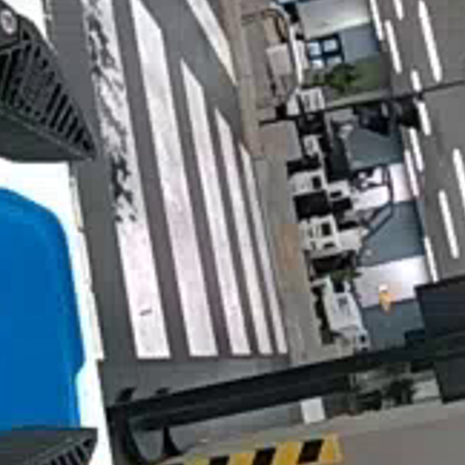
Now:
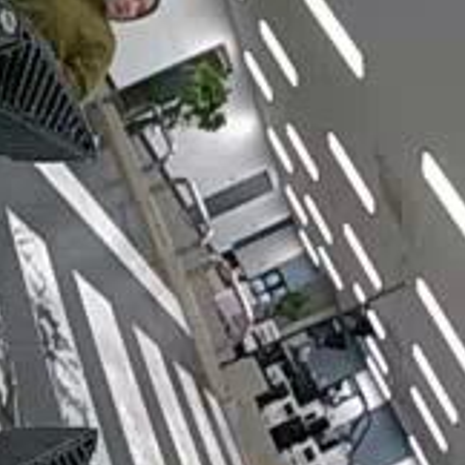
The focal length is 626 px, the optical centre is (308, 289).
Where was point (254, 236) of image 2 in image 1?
out of view
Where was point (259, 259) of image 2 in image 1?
[321, 19]
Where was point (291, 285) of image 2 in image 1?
[348, 56]
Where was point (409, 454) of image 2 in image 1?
[420, 253]
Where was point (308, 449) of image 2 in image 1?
[326, 224]
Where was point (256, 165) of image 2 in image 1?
out of view
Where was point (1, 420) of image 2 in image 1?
hidden
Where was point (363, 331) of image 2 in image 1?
[409, 122]
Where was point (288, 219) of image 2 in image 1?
out of view
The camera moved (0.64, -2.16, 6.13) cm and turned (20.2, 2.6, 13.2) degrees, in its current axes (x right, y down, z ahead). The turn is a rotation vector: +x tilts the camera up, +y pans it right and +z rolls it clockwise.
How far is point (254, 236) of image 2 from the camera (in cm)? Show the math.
In image 1: out of view, so can't triangulate
Depth: about 855.3 cm
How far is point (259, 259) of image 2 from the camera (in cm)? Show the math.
In image 1: (321, 19)
Lens distortion: small
Corrected for the turn = (321, 19) rotated by (-20.2, -2.6, -13.2) degrees = (260, 260)
Disparity in x = 260 - 259 = 1 px, too small to triangulate
Depth: about 851.3 cm
